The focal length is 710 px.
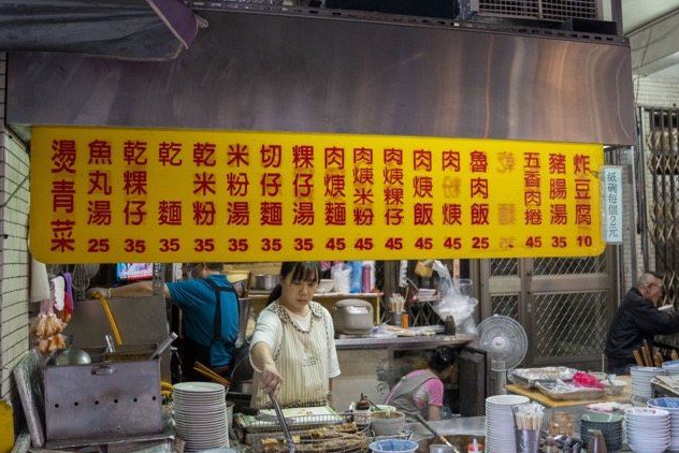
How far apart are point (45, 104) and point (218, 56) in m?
0.66

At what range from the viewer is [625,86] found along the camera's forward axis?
3204mm

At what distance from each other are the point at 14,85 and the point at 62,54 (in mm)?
205

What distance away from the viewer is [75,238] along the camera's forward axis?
277 cm

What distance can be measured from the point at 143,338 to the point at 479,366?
3.11 meters

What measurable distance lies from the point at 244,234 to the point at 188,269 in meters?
4.22

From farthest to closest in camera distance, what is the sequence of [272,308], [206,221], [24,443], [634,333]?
[634,333] > [272,308] > [206,221] > [24,443]

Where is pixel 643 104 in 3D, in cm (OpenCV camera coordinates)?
(329, -132, 752)

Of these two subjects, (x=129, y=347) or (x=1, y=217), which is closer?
(x=1, y=217)

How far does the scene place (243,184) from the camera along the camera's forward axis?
290 centimetres

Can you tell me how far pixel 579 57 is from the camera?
10.3 feet

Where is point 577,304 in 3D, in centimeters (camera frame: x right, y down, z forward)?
(266, 87, 781)

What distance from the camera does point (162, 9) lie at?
215 cm

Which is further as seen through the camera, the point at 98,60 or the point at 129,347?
the point at 129,347

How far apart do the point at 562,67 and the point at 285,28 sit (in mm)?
1246

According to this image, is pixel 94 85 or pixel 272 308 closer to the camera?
pixel 94 85

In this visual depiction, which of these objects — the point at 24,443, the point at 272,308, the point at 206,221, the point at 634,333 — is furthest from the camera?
the point at 634,333

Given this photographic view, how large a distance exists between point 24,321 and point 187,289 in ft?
8.83

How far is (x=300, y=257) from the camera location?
116 inches

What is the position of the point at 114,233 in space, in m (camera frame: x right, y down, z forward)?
(-0.87, 0.03, 2.79)

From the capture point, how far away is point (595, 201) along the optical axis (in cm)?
331

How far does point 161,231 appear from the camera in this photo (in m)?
2.83

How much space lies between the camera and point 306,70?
2.88 metres
